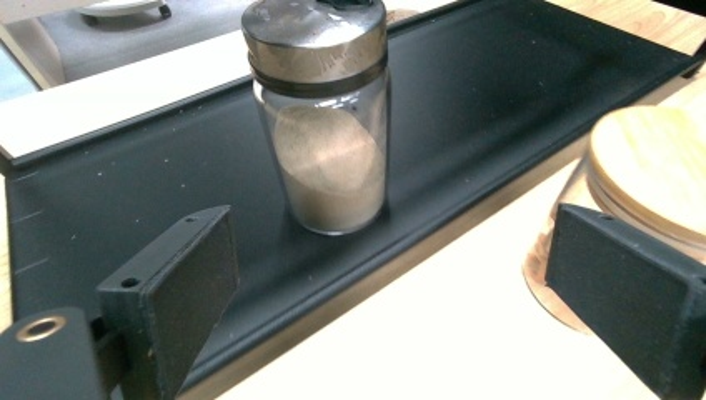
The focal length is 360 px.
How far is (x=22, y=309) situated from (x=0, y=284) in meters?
0.031

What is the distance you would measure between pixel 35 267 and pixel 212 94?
16.4cm

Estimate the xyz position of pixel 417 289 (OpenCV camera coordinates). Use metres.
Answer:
(0.033, 0.046, 0.186)

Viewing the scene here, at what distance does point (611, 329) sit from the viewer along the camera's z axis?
7.8 centimetres

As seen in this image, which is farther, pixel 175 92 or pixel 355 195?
pixel 175 92

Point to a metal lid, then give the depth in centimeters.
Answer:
(317, 47), 13.9 centimeters

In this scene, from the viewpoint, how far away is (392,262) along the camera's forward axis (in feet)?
0.622

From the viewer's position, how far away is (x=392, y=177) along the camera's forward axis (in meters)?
0.227

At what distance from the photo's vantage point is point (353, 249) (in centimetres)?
19.3

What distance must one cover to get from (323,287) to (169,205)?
0.112 meters

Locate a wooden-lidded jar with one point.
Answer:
[645, 157]

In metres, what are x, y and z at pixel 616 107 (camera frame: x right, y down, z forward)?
(0.194, -0.069, 0.264)

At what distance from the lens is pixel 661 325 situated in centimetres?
6.7

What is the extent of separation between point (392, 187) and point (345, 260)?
58 mm

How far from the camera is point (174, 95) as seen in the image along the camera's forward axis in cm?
30.8

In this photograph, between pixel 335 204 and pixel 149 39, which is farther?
pixel 149 39

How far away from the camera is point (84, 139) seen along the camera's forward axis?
25.0 centimetres

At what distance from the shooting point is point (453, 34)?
1.137ft

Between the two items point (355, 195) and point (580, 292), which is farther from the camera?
point (355, 195)
